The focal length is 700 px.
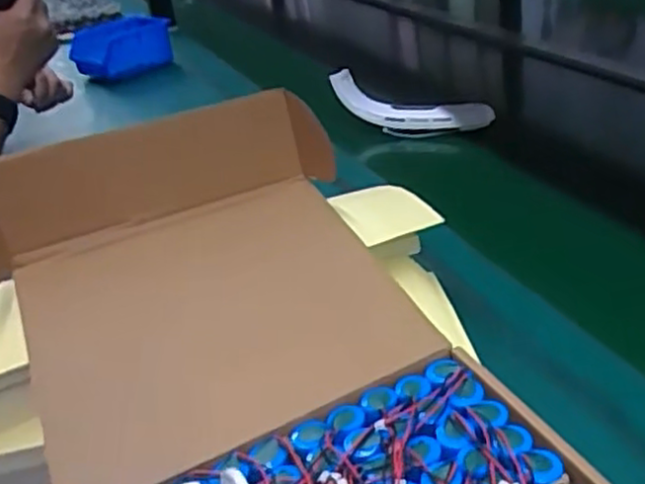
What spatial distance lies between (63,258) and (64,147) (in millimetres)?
71

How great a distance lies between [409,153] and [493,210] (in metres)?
0.13

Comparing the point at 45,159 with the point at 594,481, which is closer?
the point at 594,481

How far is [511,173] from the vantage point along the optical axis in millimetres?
776

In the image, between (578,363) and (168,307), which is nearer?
(578,363)

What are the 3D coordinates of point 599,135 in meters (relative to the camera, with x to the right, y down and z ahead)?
(0.572, -0.219, 1.377)

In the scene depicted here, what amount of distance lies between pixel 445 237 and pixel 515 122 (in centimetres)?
90.2

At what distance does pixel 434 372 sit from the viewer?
0.36 m

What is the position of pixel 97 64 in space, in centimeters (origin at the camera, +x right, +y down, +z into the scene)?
(-36.6, -29.4, 119.9)

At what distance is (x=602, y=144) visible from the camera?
1410 millimetres

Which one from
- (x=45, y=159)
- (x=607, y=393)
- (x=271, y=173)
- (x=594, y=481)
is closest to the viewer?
(x=594, y=481)

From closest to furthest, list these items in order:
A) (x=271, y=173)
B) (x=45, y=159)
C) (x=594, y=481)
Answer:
(x=594, y=481) < (x=45, y=159) < (x=271, y=173)

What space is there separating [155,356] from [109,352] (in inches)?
1.07

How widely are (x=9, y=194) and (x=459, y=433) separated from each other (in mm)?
302

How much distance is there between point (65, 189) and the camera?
1.503 feet

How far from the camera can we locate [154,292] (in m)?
0.47

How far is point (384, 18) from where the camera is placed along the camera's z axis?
1.87 metres

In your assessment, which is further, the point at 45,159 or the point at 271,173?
the point at 271,173

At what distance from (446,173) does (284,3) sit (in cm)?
159.8

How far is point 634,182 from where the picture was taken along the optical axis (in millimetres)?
1543

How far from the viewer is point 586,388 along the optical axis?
0.40 m

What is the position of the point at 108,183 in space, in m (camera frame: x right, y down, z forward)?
(-0.133, -0.038, 0.464)

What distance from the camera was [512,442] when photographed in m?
0.31
